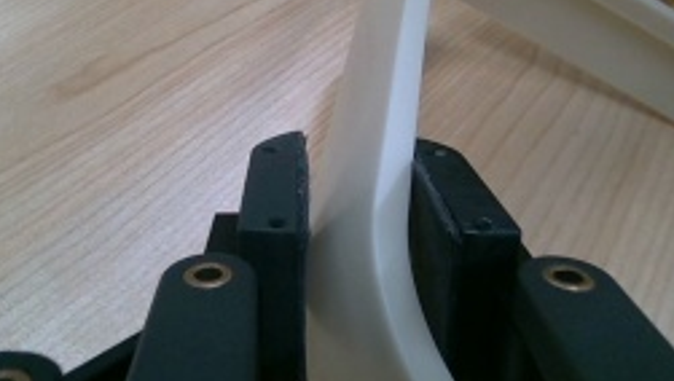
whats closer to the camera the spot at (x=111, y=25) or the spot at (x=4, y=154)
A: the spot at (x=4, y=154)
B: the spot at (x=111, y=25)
A: the spot at (x=4, y=154)
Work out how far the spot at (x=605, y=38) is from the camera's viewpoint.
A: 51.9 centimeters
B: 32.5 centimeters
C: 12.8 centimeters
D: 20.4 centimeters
D: 20.4 centimeters
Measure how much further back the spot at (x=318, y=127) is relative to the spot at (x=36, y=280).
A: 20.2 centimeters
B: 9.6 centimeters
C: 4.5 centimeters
C: 4.5 centimeters
